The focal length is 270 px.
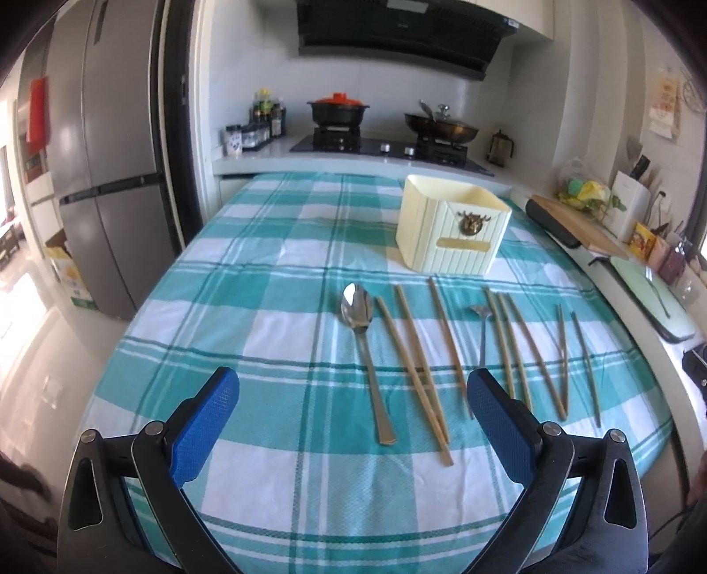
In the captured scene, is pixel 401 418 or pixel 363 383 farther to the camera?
pixel 363 383

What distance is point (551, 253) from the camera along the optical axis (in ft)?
1.811

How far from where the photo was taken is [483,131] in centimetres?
114.0

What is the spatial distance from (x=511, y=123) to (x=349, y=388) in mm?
1454

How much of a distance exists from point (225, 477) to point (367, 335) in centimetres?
21.9

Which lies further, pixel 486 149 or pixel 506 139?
pixel 486 149

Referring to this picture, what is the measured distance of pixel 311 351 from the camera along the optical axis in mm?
293

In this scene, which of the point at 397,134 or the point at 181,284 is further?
the point at 397,134

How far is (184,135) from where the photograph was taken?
1.999ft

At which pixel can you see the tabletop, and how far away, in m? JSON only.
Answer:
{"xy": [265, 265], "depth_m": 0.407}

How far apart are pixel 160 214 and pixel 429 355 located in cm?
98.3

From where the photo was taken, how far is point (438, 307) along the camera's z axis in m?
0.361

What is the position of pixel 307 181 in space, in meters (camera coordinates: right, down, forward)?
(-0.124, -0.316, 0.728)

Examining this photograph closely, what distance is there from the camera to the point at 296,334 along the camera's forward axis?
1.012 feet

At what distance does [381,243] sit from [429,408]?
31.5 centimetres

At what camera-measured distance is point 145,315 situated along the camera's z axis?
0.301 metres

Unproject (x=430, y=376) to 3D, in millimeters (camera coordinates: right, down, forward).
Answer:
(83, 89, 269)

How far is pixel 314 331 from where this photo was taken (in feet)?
1.036
